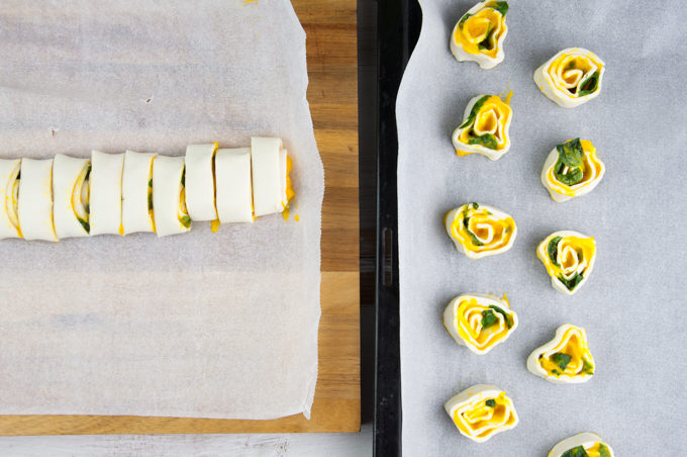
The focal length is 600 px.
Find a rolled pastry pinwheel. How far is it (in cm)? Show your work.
Pixel: (71, 196)
Edges: (70, 157), (72, 237)
Apparent span = √((72 − 70)² + (237 − 157)²) = 80 px
Physical span ≈ 4.9 cm
Depth = focal length × physical span / apparent span = 600 × 4.9 / 80 = 36.8 cm
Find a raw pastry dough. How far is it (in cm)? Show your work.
Pixel: (36, 200)
Edges: (34, 160), (37, 239)
Apparent span = √((37 − 34)² + (239 − 160)²) = 79 px
Physical span ≈ 4.9 cm
Depth = focal length × physical span / apparent span = 600 × 4.9 / 79 = 37.2 cm
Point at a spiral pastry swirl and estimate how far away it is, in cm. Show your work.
Pixel: (482, 412)
Edges: (445, 408), (516, 414)
Apparent span = √((516 − 445)² + (414 − 408)²) = 71 px
Physical span ≈ 4.1 cm
Depth = focal length × physical span / apparent span = 600 × 4.1 / 71 = 34.6 cm
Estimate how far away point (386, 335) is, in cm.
36.4
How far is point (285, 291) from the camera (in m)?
0.370
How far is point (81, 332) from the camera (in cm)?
37.2
